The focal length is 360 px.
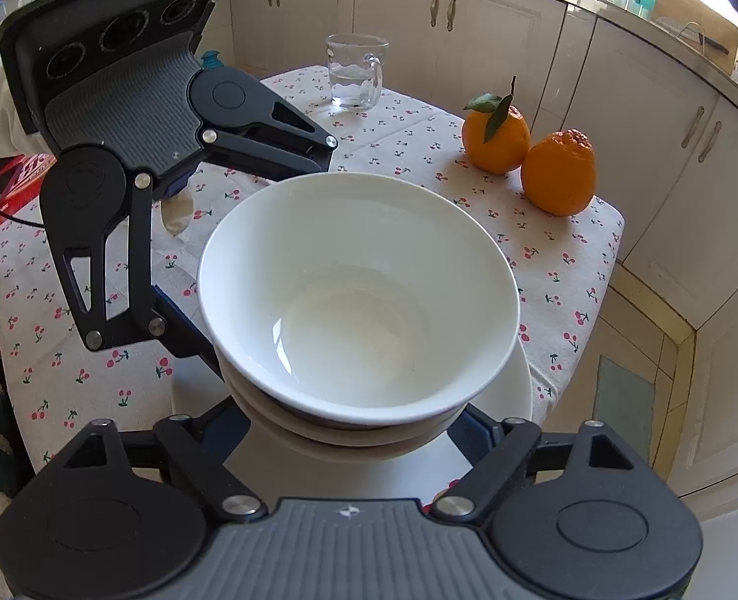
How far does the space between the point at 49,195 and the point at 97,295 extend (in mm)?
53

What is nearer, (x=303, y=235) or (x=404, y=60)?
(x=303, y=235)

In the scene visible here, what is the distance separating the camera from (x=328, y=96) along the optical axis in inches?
18.48

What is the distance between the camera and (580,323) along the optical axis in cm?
26.4

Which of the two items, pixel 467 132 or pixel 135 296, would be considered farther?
pixel 467 132

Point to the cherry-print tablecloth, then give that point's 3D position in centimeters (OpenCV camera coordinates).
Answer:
(409,128), at (5.3, -21.6, 42.0)

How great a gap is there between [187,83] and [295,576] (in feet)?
0.639

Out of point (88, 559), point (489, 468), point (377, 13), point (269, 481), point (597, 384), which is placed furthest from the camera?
point (377, 13)

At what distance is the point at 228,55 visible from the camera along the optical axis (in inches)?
61.60

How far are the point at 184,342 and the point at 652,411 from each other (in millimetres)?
1166

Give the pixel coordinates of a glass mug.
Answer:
(353, 72)

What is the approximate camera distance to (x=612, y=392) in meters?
0.822

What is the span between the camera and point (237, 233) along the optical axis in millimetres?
120

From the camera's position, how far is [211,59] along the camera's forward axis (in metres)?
1.327

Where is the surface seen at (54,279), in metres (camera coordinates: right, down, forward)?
(-0.289, -0.024, 0.240)

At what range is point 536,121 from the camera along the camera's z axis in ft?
3.069

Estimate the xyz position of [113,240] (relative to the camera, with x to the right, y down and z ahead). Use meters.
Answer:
(-0.236, -0.058, 0.273)

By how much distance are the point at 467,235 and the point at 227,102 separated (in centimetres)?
13.3

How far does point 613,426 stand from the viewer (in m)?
0.762
